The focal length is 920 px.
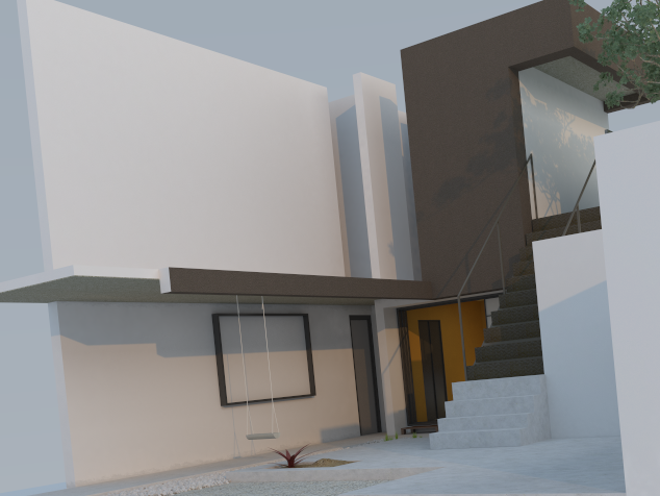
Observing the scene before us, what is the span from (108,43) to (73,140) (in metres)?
1.49

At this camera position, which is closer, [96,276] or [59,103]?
[96,276]

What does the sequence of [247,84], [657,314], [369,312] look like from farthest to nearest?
[369,312]
[247,84]
[657,314]

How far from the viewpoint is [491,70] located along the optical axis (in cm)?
1338

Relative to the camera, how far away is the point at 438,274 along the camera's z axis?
13.7m

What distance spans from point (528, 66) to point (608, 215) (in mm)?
7941

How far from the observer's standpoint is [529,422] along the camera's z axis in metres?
9.76

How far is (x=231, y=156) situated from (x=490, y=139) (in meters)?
3.73

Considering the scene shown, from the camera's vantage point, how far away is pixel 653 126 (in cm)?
561

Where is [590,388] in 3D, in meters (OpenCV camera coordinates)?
(2.87, 1.52, 9.88)

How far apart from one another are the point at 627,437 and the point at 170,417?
761 centimetres

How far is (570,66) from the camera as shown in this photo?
550 inches

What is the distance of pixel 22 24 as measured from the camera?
11.5 metres

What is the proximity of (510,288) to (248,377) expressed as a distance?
3954mm

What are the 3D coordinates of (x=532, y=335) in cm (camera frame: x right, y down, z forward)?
(248, 105, 1112)

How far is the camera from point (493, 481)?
675 cm

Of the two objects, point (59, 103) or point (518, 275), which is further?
point (518, 275)

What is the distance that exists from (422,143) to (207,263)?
3.69 metres

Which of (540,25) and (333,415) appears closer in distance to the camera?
(540,25)

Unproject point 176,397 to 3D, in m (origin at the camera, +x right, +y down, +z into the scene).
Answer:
(-2.03, 1.96, 12.12)

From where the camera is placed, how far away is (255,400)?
13106 mm

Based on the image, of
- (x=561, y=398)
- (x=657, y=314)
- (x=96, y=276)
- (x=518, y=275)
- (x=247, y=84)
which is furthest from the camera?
(x=247, y=84)

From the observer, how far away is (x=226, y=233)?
528 inches
